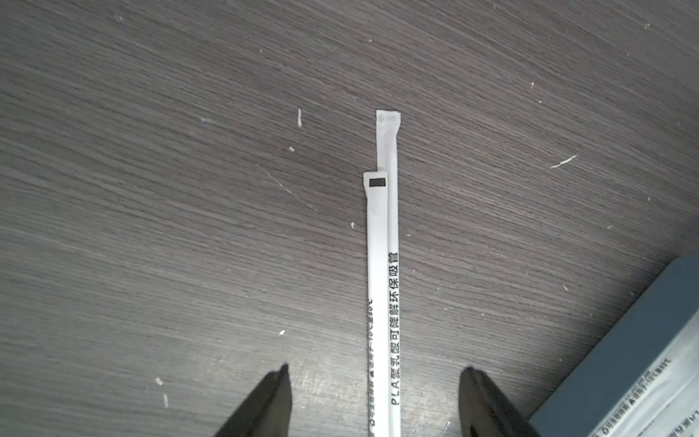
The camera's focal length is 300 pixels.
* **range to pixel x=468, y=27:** 19.3 centimetres
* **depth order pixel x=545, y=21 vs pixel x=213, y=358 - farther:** pixel x=545, y=21
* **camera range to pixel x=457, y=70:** 19.2 centimetres
